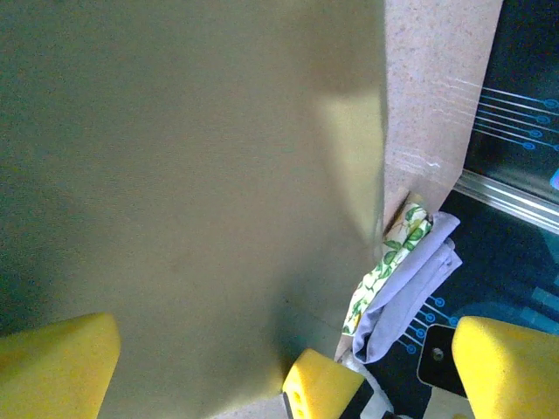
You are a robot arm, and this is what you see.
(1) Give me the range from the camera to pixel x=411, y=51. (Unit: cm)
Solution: 24 cm
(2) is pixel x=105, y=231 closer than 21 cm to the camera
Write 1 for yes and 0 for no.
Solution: 1
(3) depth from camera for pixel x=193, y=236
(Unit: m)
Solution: 0.15 m
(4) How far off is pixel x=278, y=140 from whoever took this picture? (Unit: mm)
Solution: 165 mm
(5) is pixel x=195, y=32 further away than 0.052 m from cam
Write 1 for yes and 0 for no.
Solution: 1
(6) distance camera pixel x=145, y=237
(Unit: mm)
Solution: 126 mm
